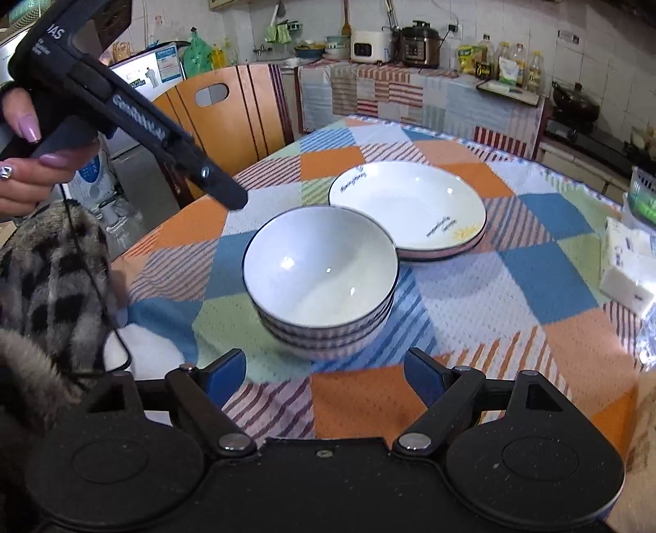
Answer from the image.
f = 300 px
Query: What distance separates the spot at pixel (225, 49) from the camera? Measure in cm. Number only.
Result: 188.0
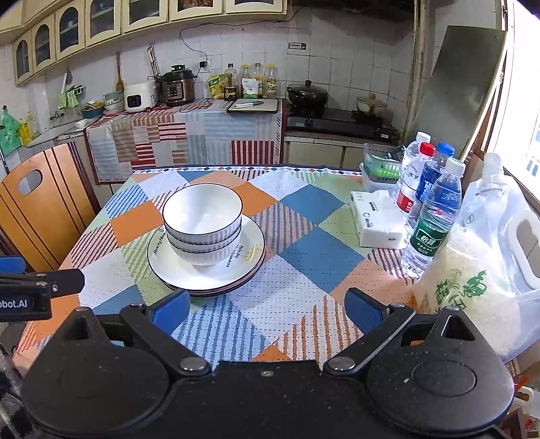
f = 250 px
Query: What distance separates the spot at pixel (337, 262) from the camera? Measure in cm. Number only.
Result: 45.3
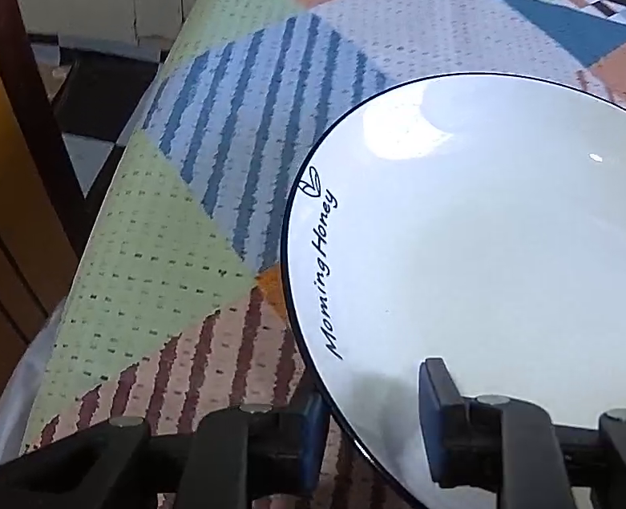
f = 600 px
Query: What distance separates the spot at pixel (570, 95) from the camera? Measure in cm. Number only.
Result: 22.1
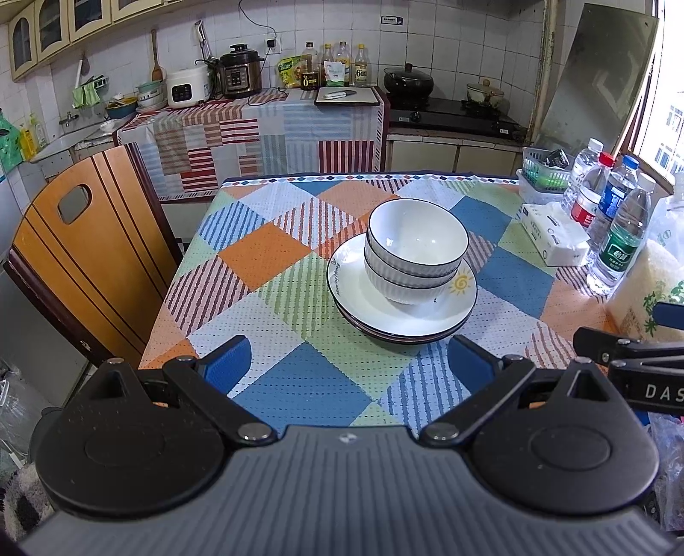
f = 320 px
Query: What distance separates the spot at pixel (611, 296) from the camera? Measure in cm. Number only.
Result: 39.8
